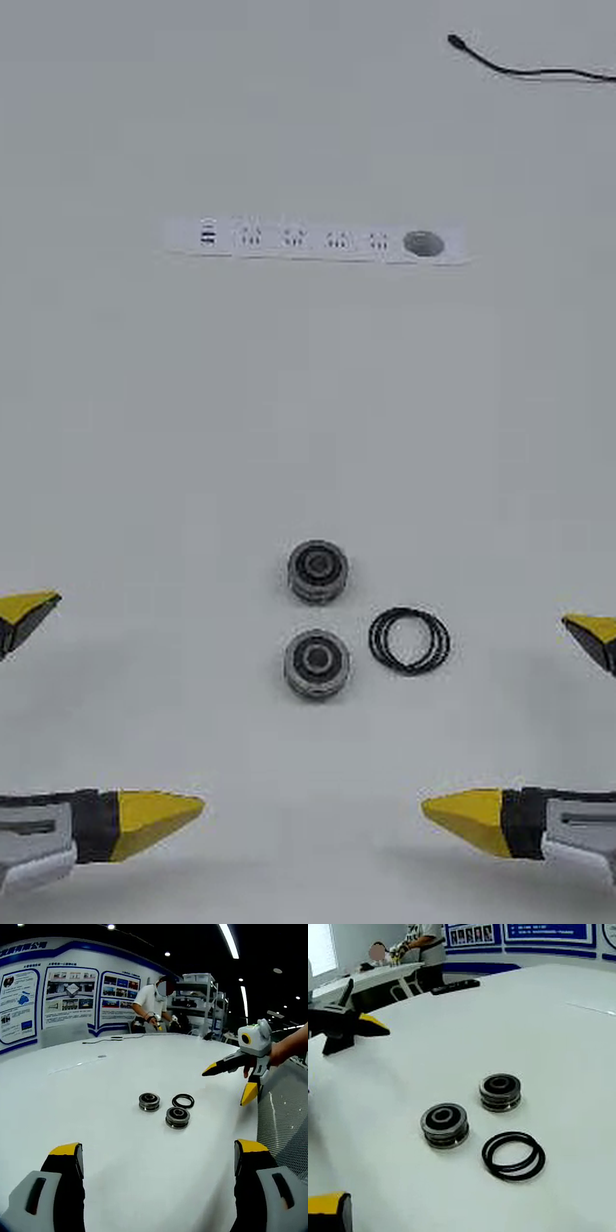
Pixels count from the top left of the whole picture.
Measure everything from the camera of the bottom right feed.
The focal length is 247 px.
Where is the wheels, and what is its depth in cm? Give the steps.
Pixel: (446, 1124)
Edge pixels: (423, 1131), (467, 1120)
Apparent size = sqrt((467 - 423)^2 + (1131 - 1120)^2) = 45 px
True size: about 3.9 cm
Depth = focal length * true size / apparent size = 247 * 3.9 / 45 = 21.4 cm
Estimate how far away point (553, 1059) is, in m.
0.317
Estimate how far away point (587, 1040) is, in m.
0.361
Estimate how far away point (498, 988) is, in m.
0.698
